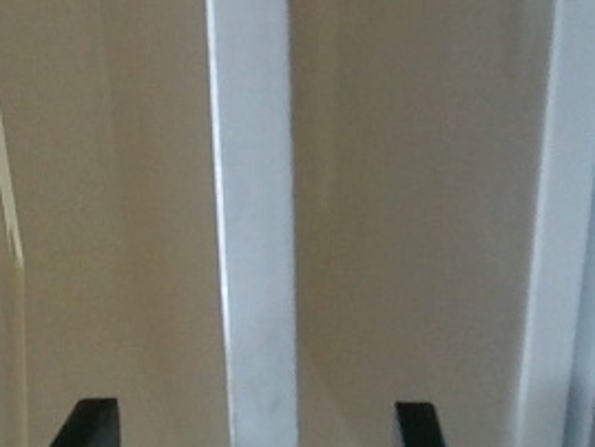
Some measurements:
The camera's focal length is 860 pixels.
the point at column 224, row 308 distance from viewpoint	6 inches
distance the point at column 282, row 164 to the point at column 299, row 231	8 inches
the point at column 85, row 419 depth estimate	6 inches
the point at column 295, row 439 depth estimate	6 inches
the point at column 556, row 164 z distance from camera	7 inches
